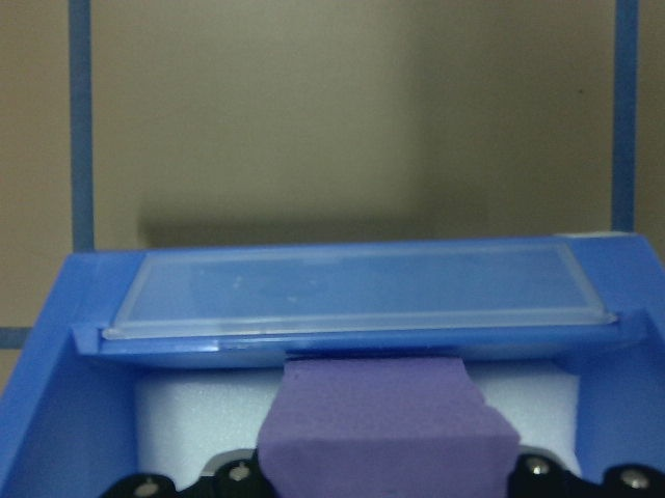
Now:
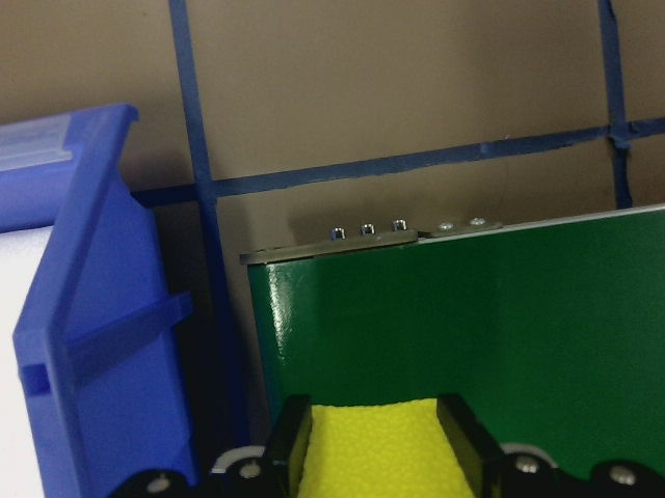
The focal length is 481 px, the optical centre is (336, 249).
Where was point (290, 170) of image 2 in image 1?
out of view
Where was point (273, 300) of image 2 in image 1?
out of view
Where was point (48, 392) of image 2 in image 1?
out of view
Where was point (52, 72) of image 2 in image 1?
[439, 153]
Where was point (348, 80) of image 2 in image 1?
out of view
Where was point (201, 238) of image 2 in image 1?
hidden
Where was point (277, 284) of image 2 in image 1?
out of view
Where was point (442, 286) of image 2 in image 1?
out of view
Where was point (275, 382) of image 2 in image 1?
out of view
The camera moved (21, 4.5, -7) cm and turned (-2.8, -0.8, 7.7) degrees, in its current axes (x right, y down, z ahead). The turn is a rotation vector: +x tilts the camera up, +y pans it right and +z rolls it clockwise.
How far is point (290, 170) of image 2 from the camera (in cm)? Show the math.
Match in image 1: out of view, so can't triangulate
Estimated depth ~ 28.3 cm
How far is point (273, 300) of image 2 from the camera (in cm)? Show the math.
Match in image 1: out of view, so can't triangulate
Estimated depth ~ 21.7 cm
